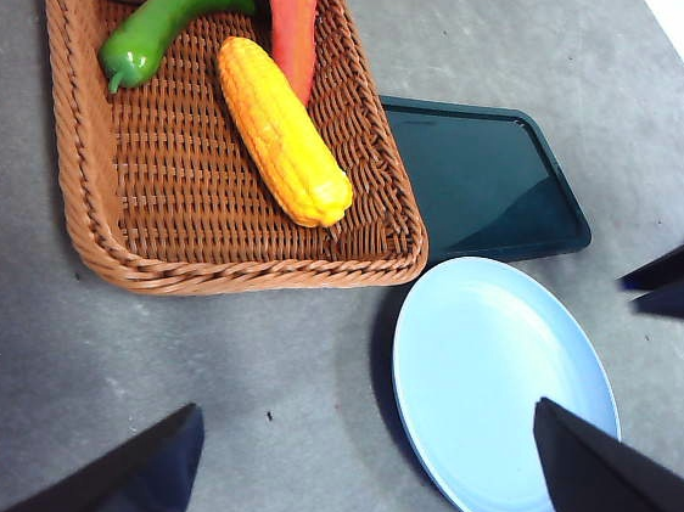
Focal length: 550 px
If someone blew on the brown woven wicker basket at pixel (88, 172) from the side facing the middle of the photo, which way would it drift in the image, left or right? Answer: Left
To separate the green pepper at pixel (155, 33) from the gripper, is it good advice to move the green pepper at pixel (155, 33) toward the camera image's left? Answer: Yes
